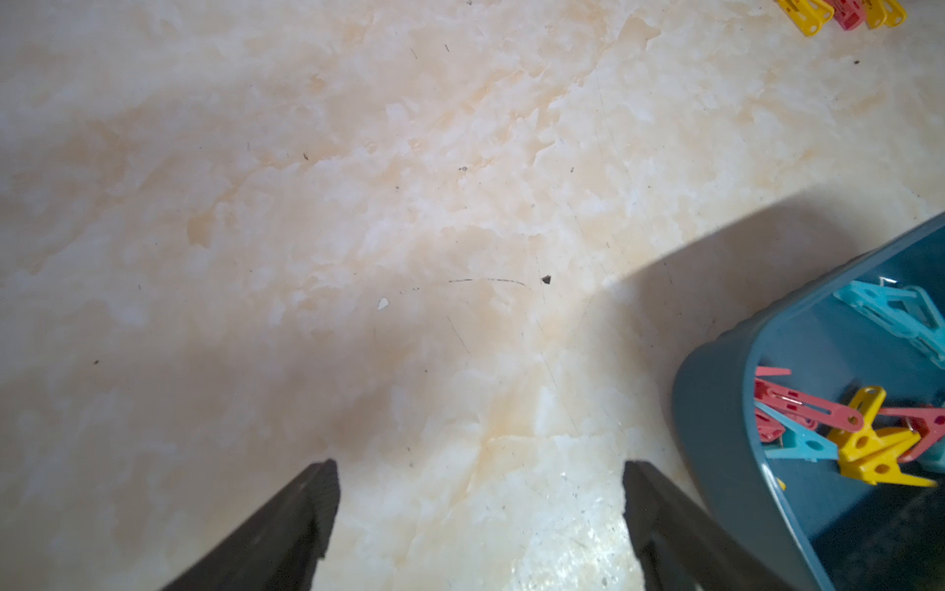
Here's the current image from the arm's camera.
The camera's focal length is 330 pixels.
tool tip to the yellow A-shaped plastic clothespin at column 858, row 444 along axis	8 centimeters
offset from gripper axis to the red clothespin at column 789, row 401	19 centimeters to the right, then 5 centimeters down
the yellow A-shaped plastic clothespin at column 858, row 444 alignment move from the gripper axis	23 centimeters to the right, then 8 centimeters down
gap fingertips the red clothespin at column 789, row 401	21 centimeters
